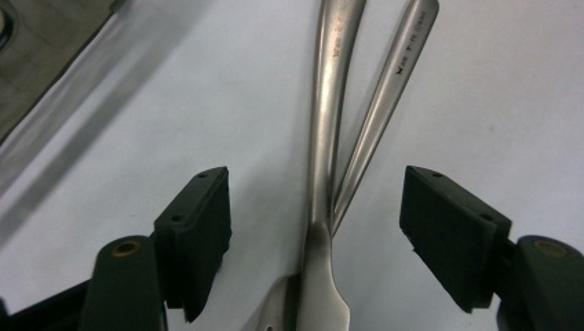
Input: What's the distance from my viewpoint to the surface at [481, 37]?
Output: 0.133 m.
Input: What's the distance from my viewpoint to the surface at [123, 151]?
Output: 0.122 m.
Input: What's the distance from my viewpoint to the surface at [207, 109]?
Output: 0.125 m.
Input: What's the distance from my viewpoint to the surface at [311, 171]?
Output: 0.129 m.
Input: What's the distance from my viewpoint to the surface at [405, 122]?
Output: 0.132 m.
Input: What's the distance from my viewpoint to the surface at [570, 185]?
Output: 0.139 m.
